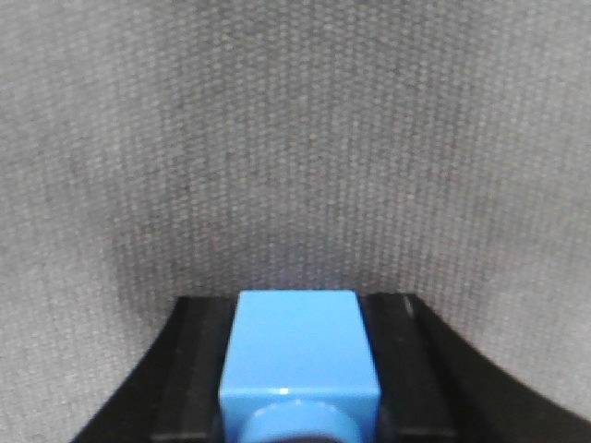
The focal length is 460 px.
Prompt: From this vantage point, how far off is pixel x=446, y=162 (inches)?
Response: The camera is 4.2 inches from pixel x=446, y=162.

Prompt: Depth of pixel x=357, y=73 from the viewer (inches)?
Response: Roughly 4.0 inches from the viewpoint.

Prompt: Give the depth of pixel x=107, y=59 relative to the camera. [inches]
Response: I'd say 4.1 inches.

Prompt: Tell me the distance from the camera to pixel x=233, y=230. [inches]
Response: That's 4.5 inches.

Prompt: Could you estimate how far pixel x=524, y=162 is from the camera (inches)?
Response: Pixel x=524, y=162 sits about 4.2 inches away.

Prompt: Depth to pixel x=143, y=29, please. [inches]
Response: I'd say 4.0 inches.

Prompt: How far is pixel x=554, y=314 from me, looking through this camera (inches)?
Response: Pixel x=554, y=314 sits about 4.7 inches away.

